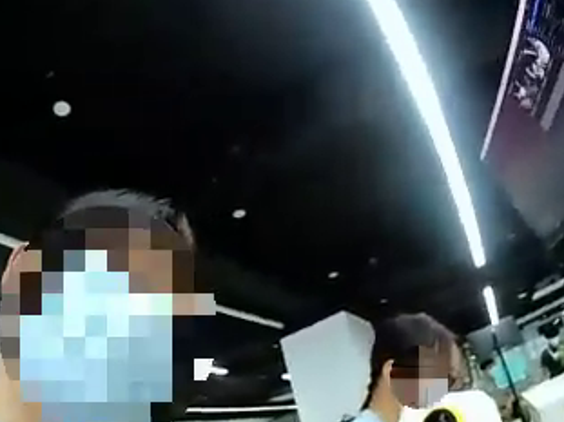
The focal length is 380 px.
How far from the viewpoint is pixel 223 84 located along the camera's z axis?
86.67 inches

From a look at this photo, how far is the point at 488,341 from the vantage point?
3624mm

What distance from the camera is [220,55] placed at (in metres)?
2.047

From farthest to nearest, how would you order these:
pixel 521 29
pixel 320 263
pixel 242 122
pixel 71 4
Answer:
pixel 320 263 > pixel 242 122 > pixel 71 4 > pixel 521 29

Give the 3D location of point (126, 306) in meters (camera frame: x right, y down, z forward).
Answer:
(-0.111, 0.064, 0.247)

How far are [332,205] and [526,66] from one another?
2.561m

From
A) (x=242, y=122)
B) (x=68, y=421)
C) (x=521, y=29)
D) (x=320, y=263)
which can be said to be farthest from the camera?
(x=320, y=263)

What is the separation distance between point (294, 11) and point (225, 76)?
0.559 meters

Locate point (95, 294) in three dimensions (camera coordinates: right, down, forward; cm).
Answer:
(-13.4, 5.5, 24.6)

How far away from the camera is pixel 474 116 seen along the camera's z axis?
8.851ft

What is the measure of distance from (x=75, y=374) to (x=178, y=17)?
2.009 metres

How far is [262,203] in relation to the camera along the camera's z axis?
10.091ft

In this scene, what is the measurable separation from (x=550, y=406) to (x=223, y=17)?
267.6 cm

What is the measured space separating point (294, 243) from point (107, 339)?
335.5cm

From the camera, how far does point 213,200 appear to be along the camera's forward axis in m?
2.950

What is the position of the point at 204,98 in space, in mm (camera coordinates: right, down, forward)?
(-481, -700, 2260)

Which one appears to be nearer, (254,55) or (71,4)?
(71,4)

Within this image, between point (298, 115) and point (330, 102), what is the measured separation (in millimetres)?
228

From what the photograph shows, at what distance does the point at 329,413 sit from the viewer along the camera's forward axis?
166.37 inches

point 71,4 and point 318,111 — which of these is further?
point 318,111

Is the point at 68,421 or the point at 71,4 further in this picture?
the point at 71,4

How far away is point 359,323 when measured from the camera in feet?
16.042

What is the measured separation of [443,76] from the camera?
241.9 centimetres
